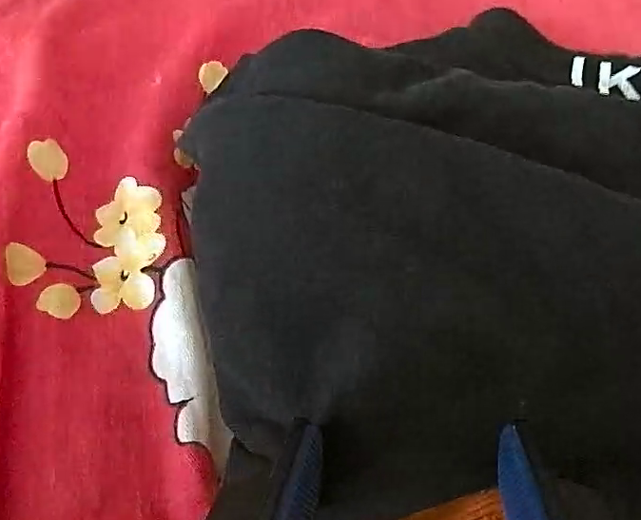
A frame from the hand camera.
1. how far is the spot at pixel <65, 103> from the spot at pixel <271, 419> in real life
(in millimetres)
~139 millimetres
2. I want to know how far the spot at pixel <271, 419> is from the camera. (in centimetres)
~13.2 centimetres
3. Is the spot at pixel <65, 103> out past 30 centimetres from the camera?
no
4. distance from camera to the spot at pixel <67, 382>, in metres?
~0.142 metres
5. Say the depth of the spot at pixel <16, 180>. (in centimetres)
~16.8 centimetres
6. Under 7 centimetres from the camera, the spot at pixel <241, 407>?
no
